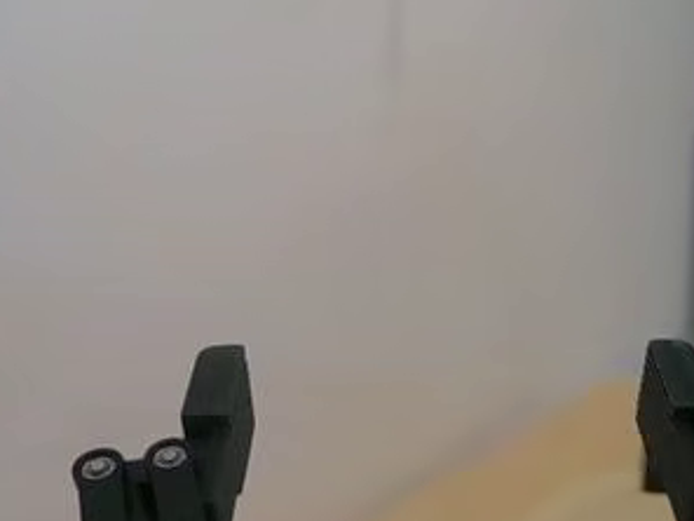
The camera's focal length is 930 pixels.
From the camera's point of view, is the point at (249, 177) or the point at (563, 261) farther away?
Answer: the point at (563, 261)
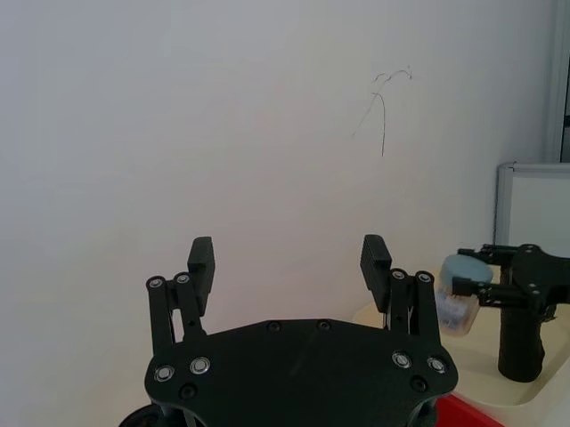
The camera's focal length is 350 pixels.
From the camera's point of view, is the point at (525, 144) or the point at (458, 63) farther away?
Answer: the point at (525, 144)
